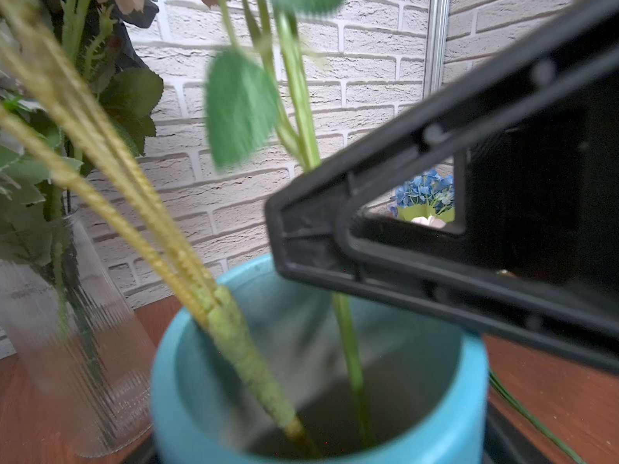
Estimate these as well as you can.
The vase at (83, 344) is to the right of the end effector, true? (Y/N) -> N
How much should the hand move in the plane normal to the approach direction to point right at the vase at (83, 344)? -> left 8.1 inches; down 3.2 inches
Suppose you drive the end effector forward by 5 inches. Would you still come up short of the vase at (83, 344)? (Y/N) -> N
